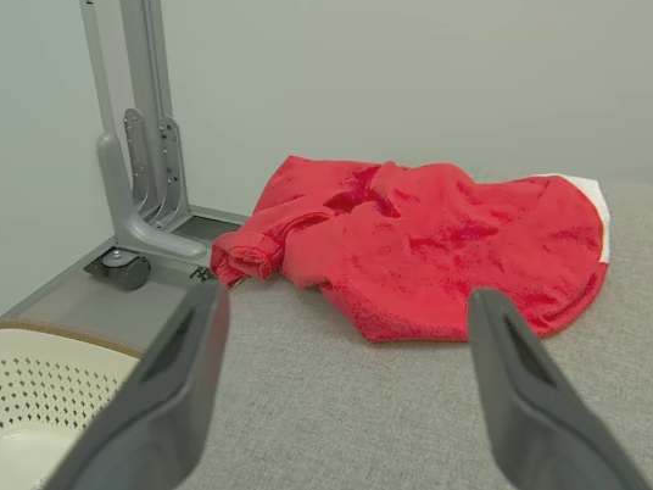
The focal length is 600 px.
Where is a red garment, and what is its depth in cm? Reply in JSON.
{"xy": [390, 234], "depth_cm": 34.6}
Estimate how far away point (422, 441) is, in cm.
27.6
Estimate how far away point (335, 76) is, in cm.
83.9
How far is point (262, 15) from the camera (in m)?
0.83
